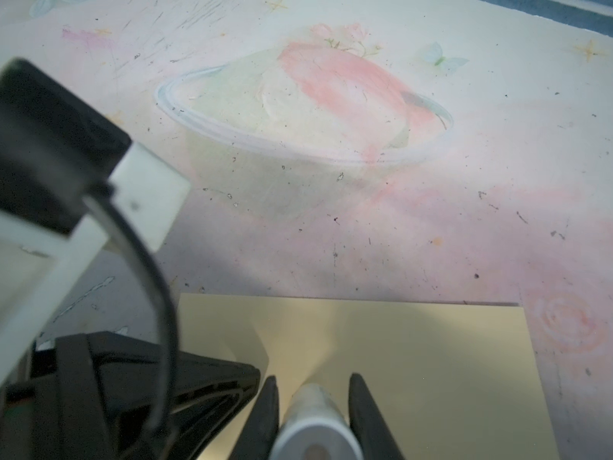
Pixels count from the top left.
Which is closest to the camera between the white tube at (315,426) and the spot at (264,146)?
white tube at (315,426)
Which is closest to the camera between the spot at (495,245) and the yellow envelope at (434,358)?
yellow envelope at (434,358)
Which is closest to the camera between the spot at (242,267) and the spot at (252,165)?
spot at (242,267)
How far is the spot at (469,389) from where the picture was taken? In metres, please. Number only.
0.145
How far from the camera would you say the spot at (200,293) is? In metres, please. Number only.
0.175
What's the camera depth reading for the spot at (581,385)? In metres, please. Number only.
0.144
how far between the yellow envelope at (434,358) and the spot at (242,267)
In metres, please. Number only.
0.134
